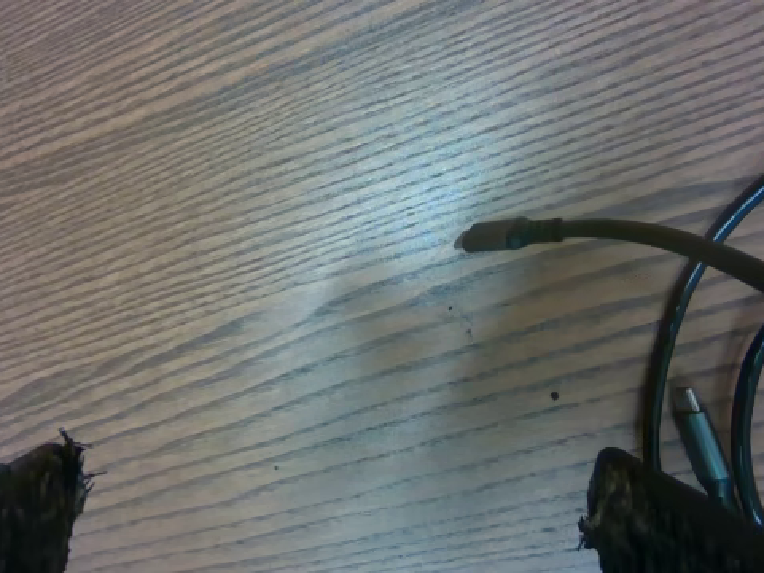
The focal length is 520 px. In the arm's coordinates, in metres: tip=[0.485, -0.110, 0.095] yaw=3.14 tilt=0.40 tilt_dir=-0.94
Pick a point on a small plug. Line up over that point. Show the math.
Small plug: pixel (487, 237)
Spot straight below the gripper: (407, 351)
Gap right in the image ≈ 0.027 m
Gap up in the image ≈ 0.042 m
Image right, in the arm's axes = (cos(yaw), sin(yaw)) = (cos(3.14), sin(3.14)) = (-1.000, 0.002)
Image up, in the arm's axes = (-sin(yaw), cos(yaw)) = (-0.002, -1.000)
Move = gap right × image right + gap up × image up = 0.027 × (-1.000, 0.002) + 0.042 × (-0.002, -1.000) = (-0.027, -0.042) m
Goal = tip + move = (0.485, -0.110) + (-0.027, -0.042) = (0.458, -0.152) m
Distance to move = √((-0.027)² + (-0.042)²) = 0.050 m
Lined up already (within 0.02 m)? 0.050 ≥ 0.02, so no
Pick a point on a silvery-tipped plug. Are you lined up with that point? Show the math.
Silvery-tipped plug: pixel (697, 435)
Spot straight below the gripper: (407, 351)
Gap right in the image ≈ 0.094 m
Gap up in the image ≈ -0.020 m
Image right, in the arm's axes = (cos(yaw), sin(yaw)) = (cos(3.14), sin(3.14)) = (-1.000, 0.002)
Image up, in the arm's axes = (-sin(yaw), cos(yaw)) = (-0.002, -1.000)
Move = gap right × image right + gap up × image up = 0.094 × (-1.000, 0.002) + (-0.020) × (-0.002, -1.000) = (-0.094, 0.020) m
Goal = tip + move = (0.485, -0.110) + (-0.094, 0.020) = (0.391, -0.090) m
Distance to move = √((-0.094)² + 0.020²) = 0.096 m
Lined up (within 0.02 m)? 0.096 ≥ 0.02, so no
